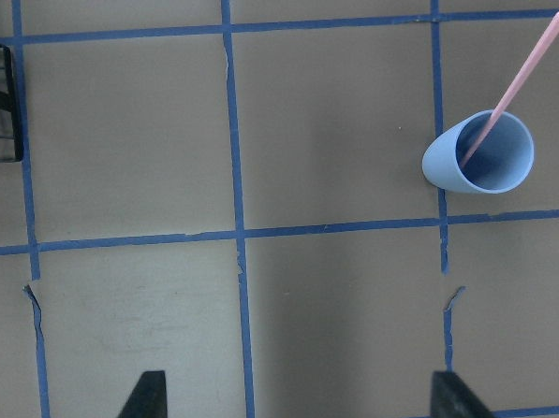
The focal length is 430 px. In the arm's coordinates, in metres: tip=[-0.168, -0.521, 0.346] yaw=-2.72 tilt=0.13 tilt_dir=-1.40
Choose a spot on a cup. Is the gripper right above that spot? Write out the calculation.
Cup: at (501, 163)
Spot straight below the gripper: (265, 279)
Error right in the image: about 0.247 m
Error up in the image: about 0.121 m
Image right, in the arm's axes = (cos(yaw), sin(yaw)) = (cos(-2.72), sin(-2.72)) = (-0.912, -0.409)
Image up, in the arm's axes = (-sin(yaw), cos(yaw)) = (0.409, -0.912)
Move = error right * image right + error up * image up = 0.247 * (-0.912, -0.409) + 0.121 * (0.409, -0.912) = (-0.176, -0.211) m
Target = tip + move = (-0.168, -0.521) + (-0.176, -0.211) = (-0.344, -0.732) m
Distance to move = sqrt((-0.176)^2 + (-0.211)^2) = 0.275 m
Lined up (within 0.02 m)? 0.275 >= 0.02, so no
